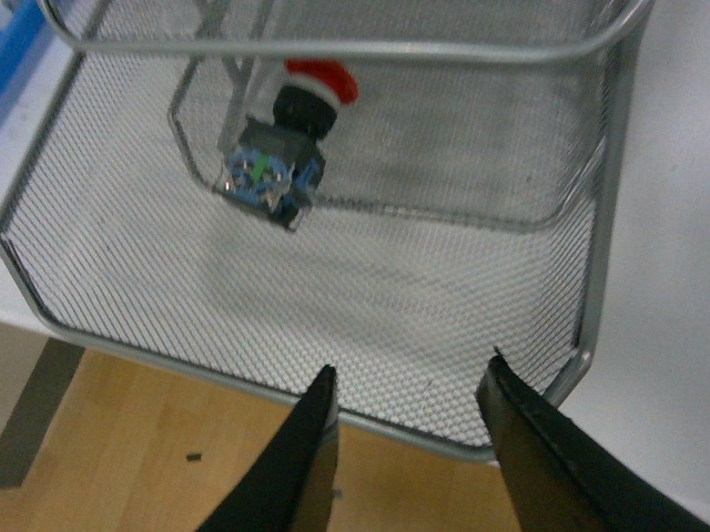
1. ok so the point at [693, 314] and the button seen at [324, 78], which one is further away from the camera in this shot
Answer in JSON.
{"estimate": "point at [693, 314]"}
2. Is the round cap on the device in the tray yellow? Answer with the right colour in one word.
Red
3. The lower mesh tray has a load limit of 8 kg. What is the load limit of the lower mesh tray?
8 kg
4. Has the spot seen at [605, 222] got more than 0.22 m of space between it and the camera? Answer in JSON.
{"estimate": false}
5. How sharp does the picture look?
Slightly soft and grainy
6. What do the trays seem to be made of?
They seem to be made of silver-coloured metal mesh.
